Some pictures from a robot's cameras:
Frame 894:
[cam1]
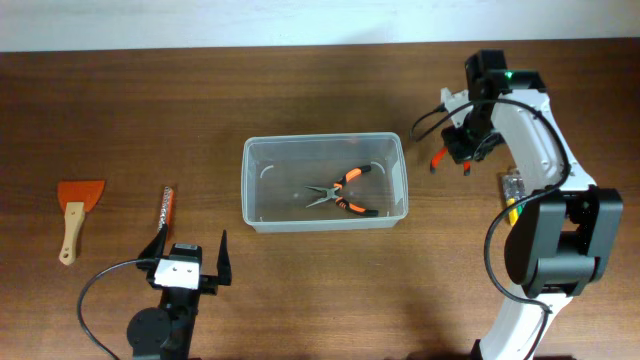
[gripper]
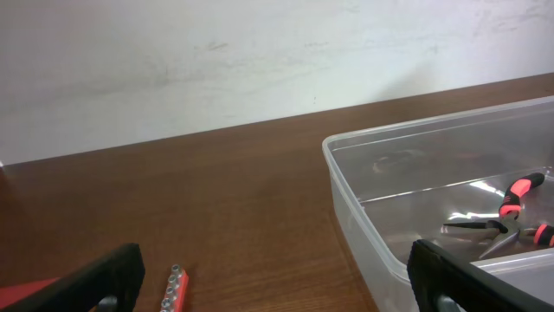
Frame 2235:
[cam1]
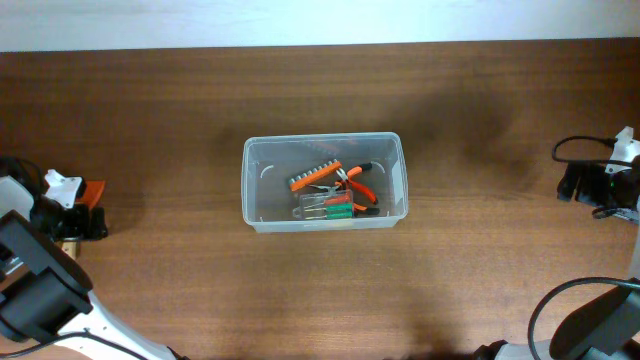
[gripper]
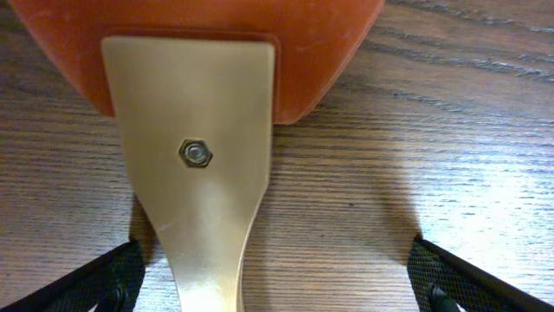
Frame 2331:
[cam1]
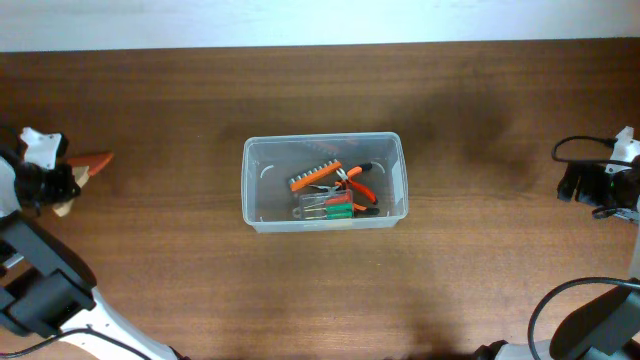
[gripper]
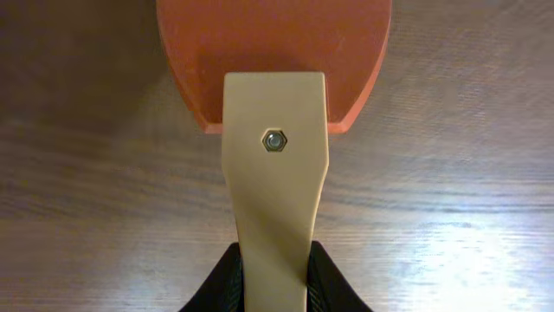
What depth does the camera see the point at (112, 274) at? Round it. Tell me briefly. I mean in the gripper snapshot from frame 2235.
Close to 3 inches.

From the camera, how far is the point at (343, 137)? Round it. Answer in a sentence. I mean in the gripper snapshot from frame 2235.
I'd say 3 inches.

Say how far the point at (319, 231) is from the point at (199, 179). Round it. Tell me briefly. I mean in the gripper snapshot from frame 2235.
Around 2 inches, point to point.

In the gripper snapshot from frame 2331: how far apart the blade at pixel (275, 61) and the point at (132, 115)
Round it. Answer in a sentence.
I'd say 4 inches.

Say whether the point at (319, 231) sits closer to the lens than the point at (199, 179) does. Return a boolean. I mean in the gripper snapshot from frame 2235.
false

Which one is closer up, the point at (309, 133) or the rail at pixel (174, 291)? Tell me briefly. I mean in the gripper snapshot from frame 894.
Closer: the rail at pixel (174, 291)

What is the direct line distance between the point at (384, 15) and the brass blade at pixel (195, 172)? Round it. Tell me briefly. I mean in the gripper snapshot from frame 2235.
Just about 2 inches.

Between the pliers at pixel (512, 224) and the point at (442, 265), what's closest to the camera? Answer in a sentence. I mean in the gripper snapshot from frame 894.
Pretty sure it's the point at (442, 265).

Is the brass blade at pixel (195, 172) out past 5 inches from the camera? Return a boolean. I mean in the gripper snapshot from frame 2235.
false

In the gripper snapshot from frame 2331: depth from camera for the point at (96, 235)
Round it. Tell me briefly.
Depth: 7 inches.

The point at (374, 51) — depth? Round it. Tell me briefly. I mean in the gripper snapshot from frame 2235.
3 inches or so.

